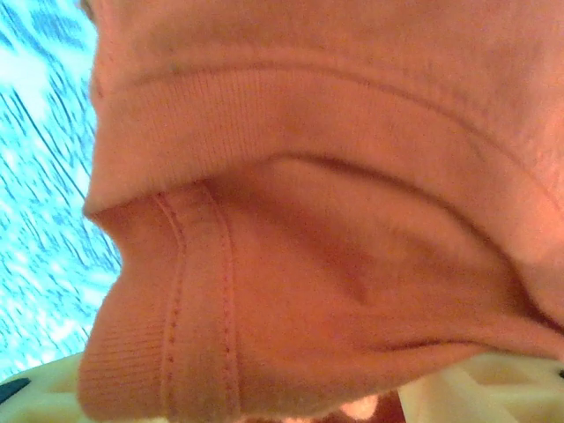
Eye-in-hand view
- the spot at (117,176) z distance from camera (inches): 2.6
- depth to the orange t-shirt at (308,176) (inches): 2.7
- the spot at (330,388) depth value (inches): 2.4
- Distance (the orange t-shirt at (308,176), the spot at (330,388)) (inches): 1.6
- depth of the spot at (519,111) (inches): 2.7
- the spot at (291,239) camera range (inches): 2.8
